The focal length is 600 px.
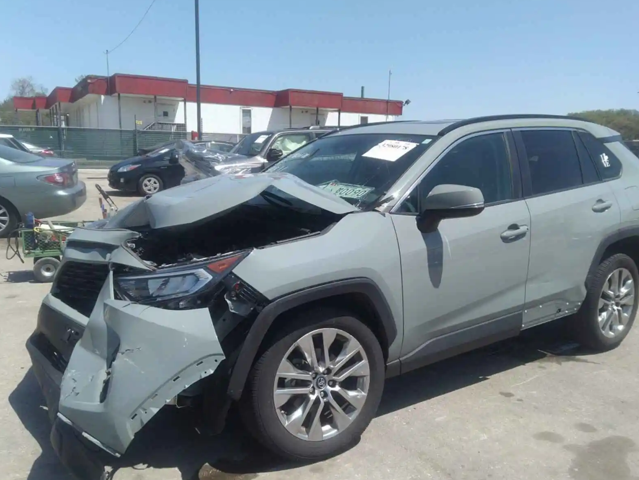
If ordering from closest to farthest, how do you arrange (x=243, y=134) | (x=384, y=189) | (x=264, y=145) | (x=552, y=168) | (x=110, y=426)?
(x=110, y=426) < (x=384, y=189) < (x=552, y=168) < (x=264, y=145) < (x=243, y=134)

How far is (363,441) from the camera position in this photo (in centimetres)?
347

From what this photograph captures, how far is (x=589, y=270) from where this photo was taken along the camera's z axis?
4540 millimetres

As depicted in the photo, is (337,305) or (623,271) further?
(623,271)

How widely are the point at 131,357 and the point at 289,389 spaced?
2.80 feet

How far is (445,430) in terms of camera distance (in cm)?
361

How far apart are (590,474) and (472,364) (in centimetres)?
152

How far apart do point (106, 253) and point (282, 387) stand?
129 centimetres

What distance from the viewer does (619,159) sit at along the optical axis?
498cm

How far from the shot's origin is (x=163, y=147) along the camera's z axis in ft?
59.9

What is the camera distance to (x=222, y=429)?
293 cm

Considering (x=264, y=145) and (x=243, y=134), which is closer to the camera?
(x=264, y=145)

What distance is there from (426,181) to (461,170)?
0.34 m

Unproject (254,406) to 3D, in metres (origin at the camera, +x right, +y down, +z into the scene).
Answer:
(-0.32, 0.83, 2.97)

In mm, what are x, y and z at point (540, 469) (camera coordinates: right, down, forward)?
(1205, 1252, 3215)

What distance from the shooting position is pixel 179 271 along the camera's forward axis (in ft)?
9.75

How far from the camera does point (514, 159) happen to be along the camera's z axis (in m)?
4.20

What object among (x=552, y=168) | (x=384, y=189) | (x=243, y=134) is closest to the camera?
(x=384, y=189)

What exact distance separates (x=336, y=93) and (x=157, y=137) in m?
15.8

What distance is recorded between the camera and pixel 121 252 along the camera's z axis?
331 centimetres

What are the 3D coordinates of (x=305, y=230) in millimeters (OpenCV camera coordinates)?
(-81, -56, 3482)

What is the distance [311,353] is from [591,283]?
257 cm

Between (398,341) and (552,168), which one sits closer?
(398,341)
